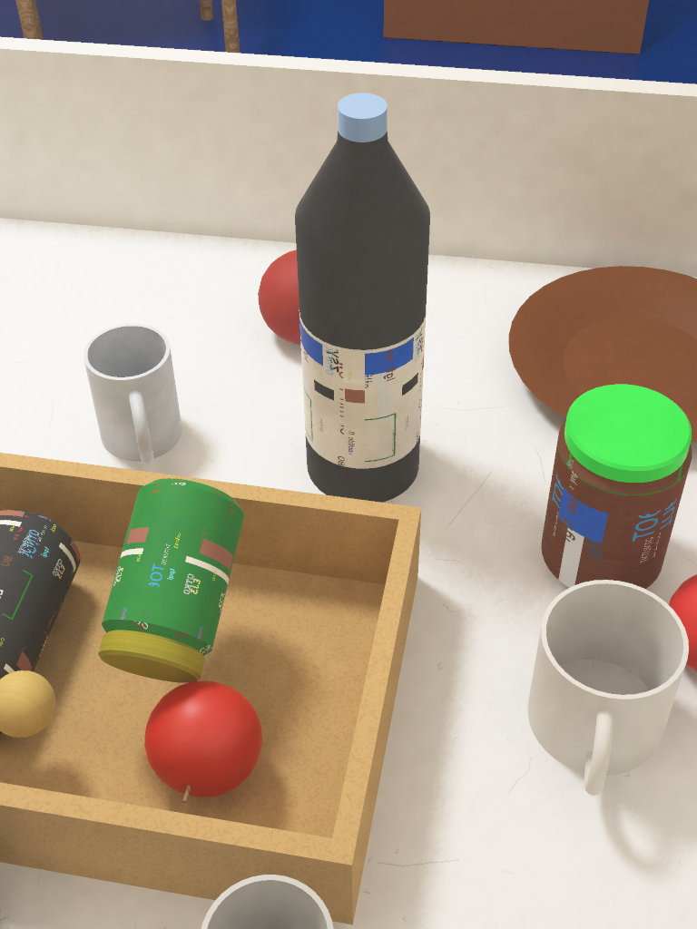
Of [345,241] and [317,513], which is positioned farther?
[317,513]

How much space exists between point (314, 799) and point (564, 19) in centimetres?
223.7

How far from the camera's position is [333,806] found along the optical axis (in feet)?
2.503

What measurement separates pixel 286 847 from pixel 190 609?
0.501 ft

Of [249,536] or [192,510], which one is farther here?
[249,536]

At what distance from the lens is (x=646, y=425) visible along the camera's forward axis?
0.805 m

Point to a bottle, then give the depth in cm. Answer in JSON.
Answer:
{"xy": [362, 310], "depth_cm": 80.4}

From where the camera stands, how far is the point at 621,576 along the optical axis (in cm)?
85.1

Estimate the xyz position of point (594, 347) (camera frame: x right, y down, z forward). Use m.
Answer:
(0.210, -0.100, 1.057)

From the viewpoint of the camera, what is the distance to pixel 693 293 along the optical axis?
108.4 centimetres

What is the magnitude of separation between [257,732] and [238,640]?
0.372 ft

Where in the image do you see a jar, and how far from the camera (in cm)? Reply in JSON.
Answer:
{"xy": [615, 486], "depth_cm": 79.2}

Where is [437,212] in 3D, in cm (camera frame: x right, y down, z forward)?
(8.1, -22.8, 112.3)

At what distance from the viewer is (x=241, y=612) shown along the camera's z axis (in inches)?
34.13

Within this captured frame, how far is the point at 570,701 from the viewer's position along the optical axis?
738mm

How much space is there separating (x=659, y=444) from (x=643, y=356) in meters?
0.271

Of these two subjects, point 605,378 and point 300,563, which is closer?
point 300,563

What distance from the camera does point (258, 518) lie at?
33.71 inches

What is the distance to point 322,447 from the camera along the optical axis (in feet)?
2.993
